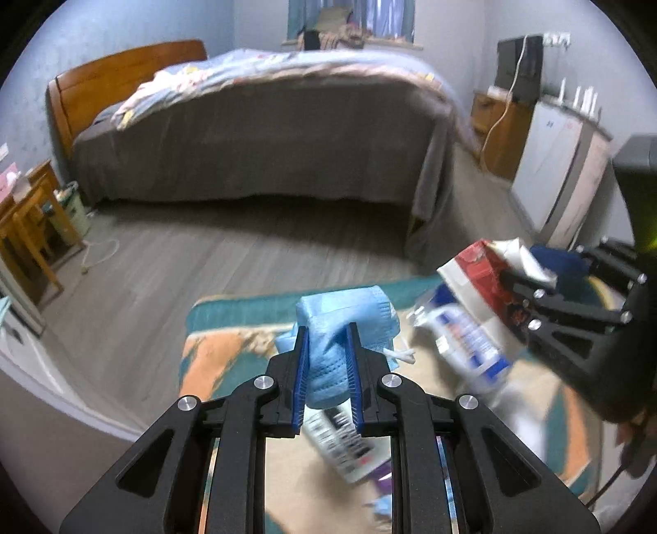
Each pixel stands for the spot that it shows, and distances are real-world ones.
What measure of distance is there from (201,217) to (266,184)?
1.144 feet

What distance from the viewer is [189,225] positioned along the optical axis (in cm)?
84.6

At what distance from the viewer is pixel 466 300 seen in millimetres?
173

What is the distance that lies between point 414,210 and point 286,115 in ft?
1.381

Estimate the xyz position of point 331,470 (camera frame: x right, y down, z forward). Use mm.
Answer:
(2, 196, 192)

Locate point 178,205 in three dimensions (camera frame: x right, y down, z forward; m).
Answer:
(-0.667, -0.293, 0.953)

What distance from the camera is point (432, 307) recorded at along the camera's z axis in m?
0.287

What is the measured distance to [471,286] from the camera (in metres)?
0.172

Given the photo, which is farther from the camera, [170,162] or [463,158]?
[463,158]

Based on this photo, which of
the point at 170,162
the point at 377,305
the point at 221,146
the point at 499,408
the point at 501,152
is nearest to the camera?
the point at 377,305

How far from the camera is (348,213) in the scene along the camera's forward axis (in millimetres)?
877

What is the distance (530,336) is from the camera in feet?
0.324

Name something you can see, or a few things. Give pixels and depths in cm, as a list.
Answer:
- grey-covered bed (267, 143): 63.8 cm
- light blue face mask (345, 308): 12.9 cm

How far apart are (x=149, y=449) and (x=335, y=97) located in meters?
0.680

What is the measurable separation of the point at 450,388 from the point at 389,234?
610mm

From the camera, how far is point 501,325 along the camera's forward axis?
0.158 metres

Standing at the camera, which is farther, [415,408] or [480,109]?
[480,109]

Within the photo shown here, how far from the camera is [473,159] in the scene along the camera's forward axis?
1380 mm
